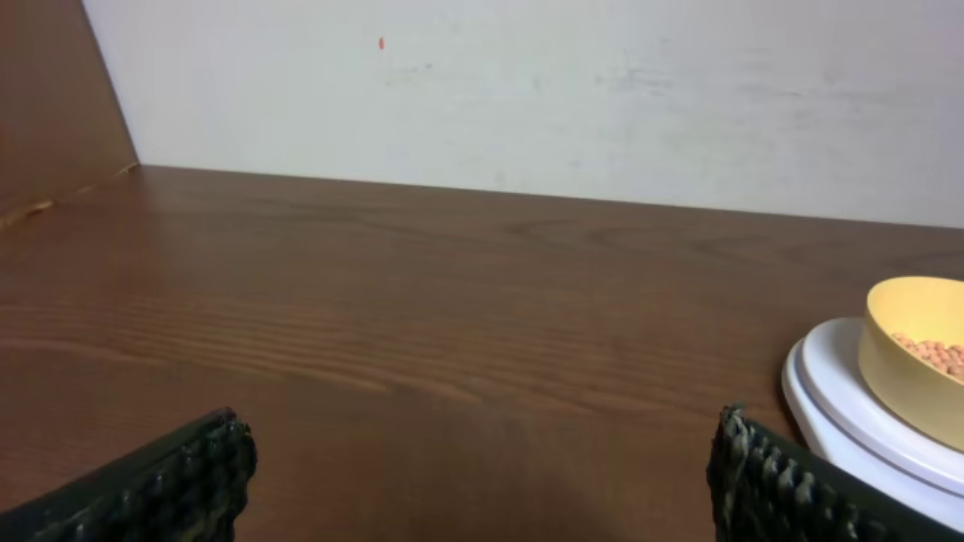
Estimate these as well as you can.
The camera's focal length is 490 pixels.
Seen from the camera, the scale at (874,407) lies at a depth of 28 centimetres.
The left/right displacement of the scale at (874,407) relative to the tool tip is 22 centimetres to the right.
